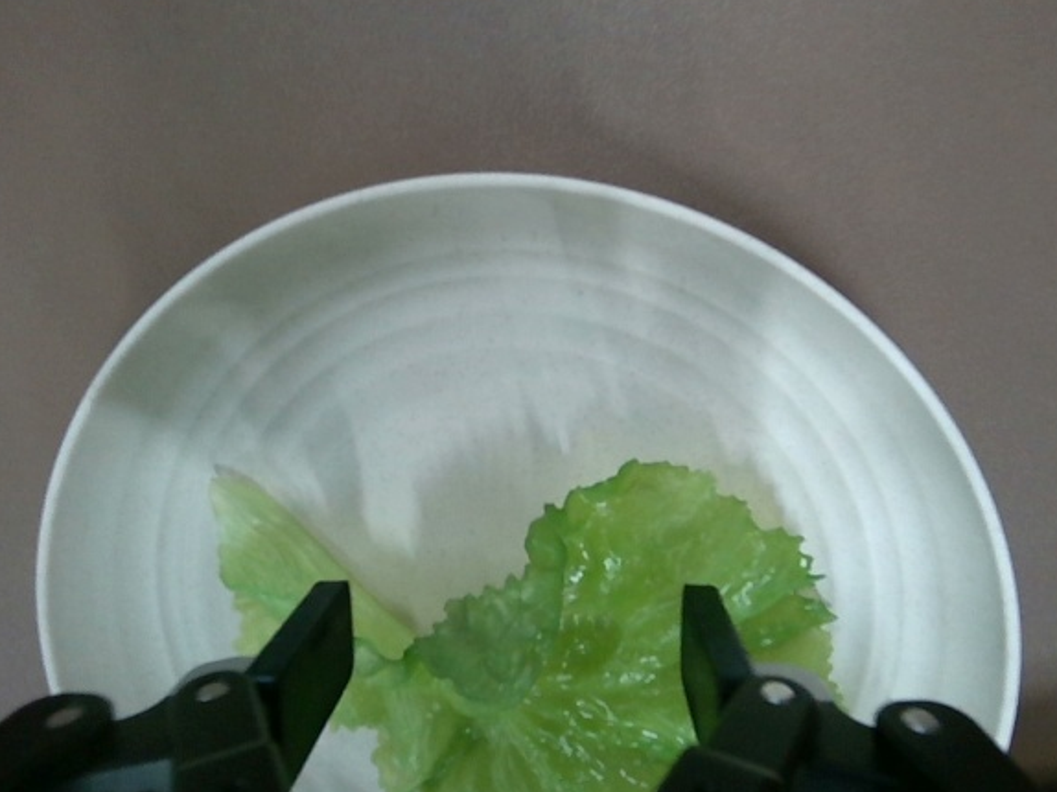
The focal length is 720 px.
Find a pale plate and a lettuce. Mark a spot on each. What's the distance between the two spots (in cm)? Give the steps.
Pale plate: pixel (429, 354), depth ≈ 17.0 cm
Lettuce: pixel (544, 691), depth ≈ 16.8 cm
Gap in the image plane ≈ 8.4 cm
Depth gap = 17.0 − 16.8 = 0.2 cm
Straight-line distance = √(gap in the image plane² + depth gap²) = √(8.4² + 0.2²) = 8.4 cm
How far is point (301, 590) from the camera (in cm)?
17.8
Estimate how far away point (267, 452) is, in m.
0.177
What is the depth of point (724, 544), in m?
0.161
